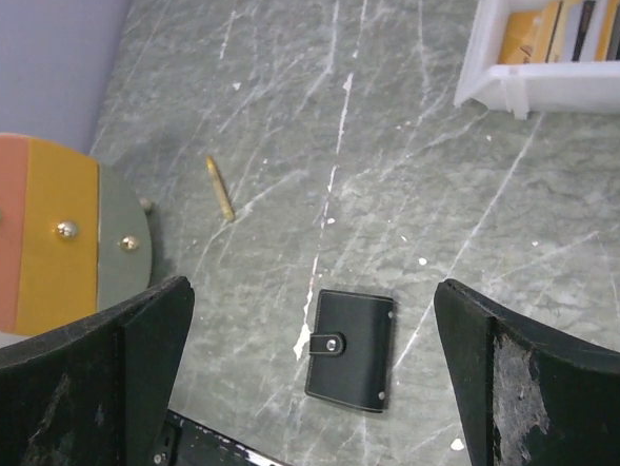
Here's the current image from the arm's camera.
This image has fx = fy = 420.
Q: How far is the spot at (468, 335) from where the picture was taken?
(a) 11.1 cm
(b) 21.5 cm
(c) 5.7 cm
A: (a)
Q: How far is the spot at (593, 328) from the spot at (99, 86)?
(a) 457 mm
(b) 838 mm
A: (b)
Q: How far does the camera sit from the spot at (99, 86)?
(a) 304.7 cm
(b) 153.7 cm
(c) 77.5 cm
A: (c)
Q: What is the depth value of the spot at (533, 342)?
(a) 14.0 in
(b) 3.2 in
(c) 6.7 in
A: (b)
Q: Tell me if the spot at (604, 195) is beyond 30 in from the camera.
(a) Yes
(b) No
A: (b)
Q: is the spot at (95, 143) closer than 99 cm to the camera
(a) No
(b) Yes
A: (b)
